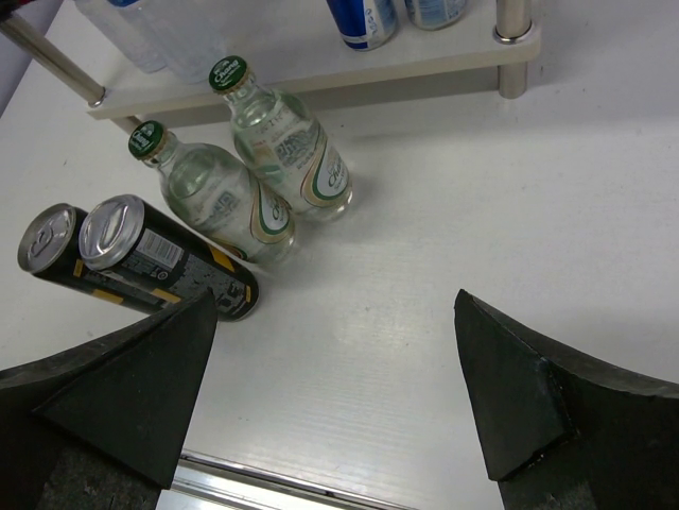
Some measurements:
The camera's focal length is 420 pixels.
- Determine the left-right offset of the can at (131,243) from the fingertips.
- Something like 13.4 cm left.
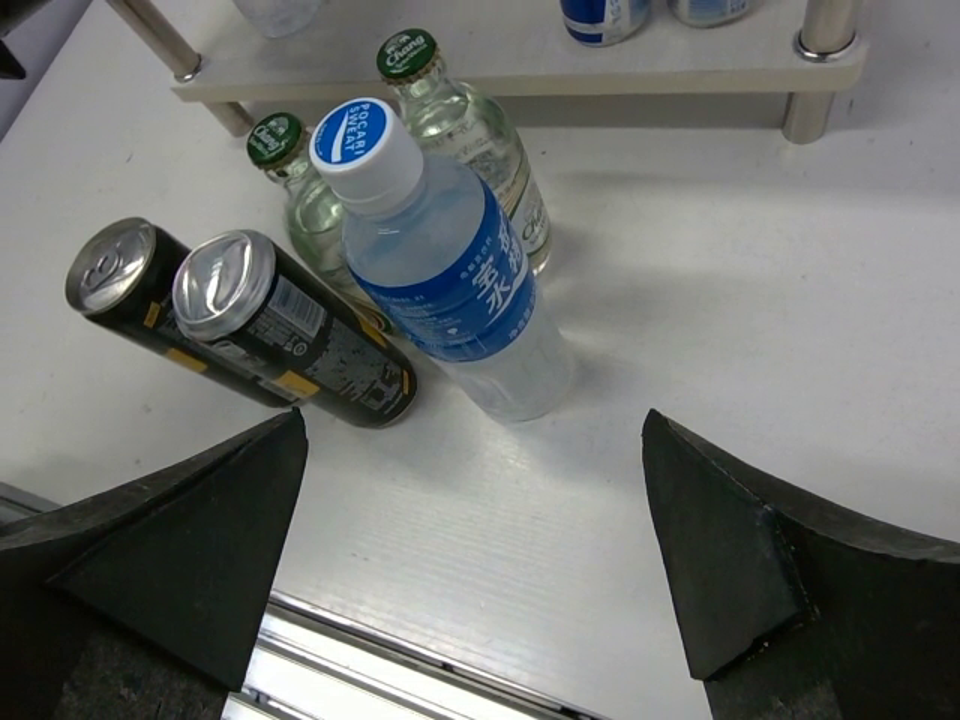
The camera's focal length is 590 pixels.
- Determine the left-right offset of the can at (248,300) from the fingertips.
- Something like 9.9 cm left.
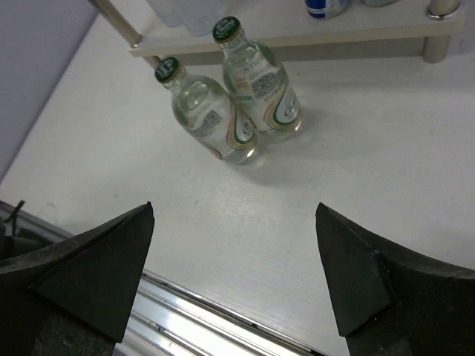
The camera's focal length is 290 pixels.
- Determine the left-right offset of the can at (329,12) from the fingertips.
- Something like 10.3 cm right.
